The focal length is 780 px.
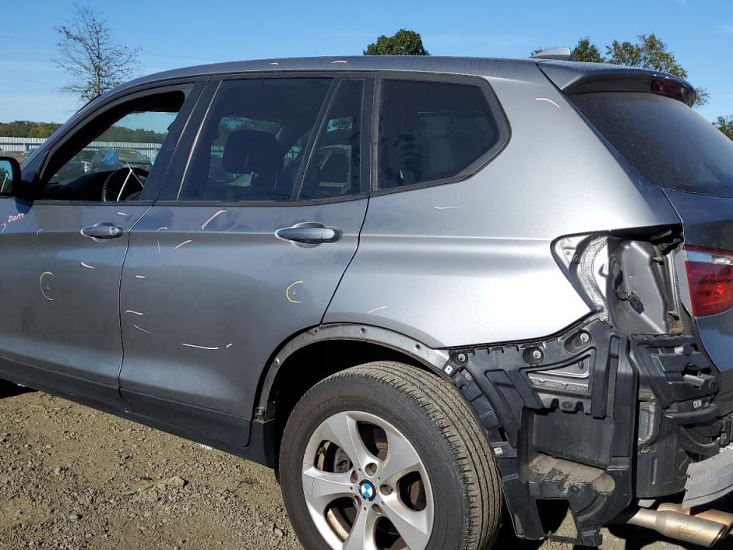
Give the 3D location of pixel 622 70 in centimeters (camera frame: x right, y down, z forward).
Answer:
(90, -72, 280)

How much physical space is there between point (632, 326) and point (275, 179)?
4.85 feet

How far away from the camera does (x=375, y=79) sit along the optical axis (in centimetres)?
293

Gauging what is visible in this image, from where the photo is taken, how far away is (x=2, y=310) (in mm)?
3894

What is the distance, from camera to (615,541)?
322 cm

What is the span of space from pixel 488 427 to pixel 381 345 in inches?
17.7

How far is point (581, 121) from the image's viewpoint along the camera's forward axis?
2494 mm

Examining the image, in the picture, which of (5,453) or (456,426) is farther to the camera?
(5,453)

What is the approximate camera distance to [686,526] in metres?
2.43

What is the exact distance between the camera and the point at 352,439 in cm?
264

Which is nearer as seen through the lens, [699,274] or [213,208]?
[699,274]

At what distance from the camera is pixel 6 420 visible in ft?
14.0

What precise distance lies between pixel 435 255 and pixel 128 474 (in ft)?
6.72

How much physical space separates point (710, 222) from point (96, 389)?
8.56ft

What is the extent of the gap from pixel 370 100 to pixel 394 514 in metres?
1.48

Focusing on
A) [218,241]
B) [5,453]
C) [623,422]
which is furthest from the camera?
[5,453]

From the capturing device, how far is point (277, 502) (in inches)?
135

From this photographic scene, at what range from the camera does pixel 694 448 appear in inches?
92.0

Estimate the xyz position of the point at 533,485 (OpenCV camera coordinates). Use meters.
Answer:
(0.50, 0.63, 2.35)

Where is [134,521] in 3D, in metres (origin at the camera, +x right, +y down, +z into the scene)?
(-0.97, 1.03, 3.20)

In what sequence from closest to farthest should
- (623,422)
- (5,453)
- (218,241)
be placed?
(623,422) < (218,241) < (5,453)

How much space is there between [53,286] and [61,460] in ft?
2.89

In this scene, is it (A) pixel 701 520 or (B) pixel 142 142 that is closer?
(A) pixel 701 520
